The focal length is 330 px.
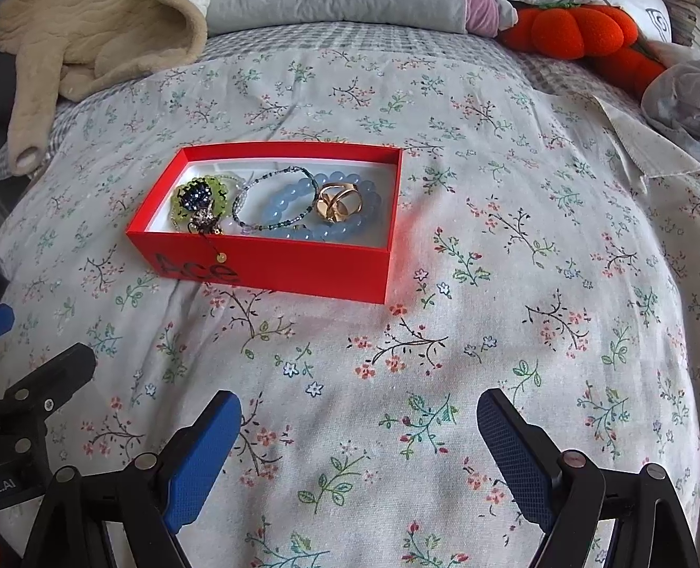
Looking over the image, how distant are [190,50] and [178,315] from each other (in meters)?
0.48

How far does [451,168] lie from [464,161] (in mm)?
21

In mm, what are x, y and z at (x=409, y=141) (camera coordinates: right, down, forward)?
(58, -143, 299)

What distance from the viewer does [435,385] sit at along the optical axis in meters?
0.18

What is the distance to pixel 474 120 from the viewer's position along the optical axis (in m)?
0.34

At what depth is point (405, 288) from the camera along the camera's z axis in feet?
0.69

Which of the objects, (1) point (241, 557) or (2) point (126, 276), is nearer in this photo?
(1) point (241, 557)

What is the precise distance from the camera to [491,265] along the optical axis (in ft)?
0.72

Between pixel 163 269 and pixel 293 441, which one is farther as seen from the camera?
pixel 163 269

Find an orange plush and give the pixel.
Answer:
(579, 29)

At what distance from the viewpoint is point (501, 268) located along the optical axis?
0.713 feet

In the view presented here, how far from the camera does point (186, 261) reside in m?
0.20

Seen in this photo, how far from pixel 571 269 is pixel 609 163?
0.23m

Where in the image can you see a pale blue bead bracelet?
(295, 203)

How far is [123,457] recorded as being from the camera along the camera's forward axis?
0.16 m

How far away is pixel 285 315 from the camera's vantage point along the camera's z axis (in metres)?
0.20

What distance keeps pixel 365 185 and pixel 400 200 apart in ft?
0.20

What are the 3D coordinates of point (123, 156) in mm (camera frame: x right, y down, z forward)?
(-318, -185, 350)

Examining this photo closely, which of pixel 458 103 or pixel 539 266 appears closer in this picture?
pixel 539 266
